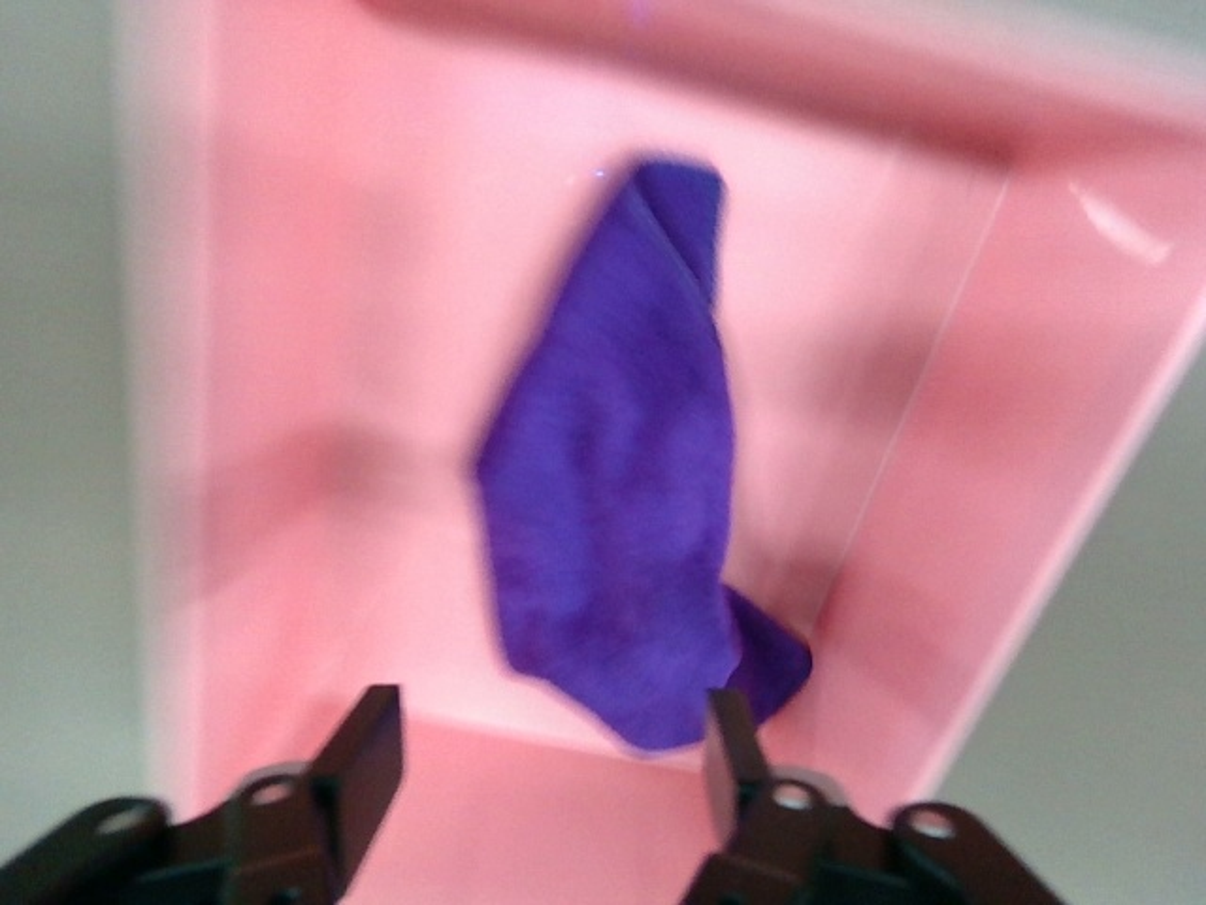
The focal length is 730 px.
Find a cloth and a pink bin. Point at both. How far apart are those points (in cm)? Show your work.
Cloth: pixel (613, 510), depth ≈ 28.0 cm
Pink bin: pixel (1056, 378), depth ≈ 21.2 cm
Gap in the image plane ≈ 13.6 cm
Depth gap = 28.0 - 21.2 = 6.8 cm
Distance = √(gap in the image plane² + depth gap²) = √(13.6² + 6.8²) = 15.2 cm
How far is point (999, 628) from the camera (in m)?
0.214
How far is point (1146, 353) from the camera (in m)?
0.182
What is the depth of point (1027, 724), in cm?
35.8
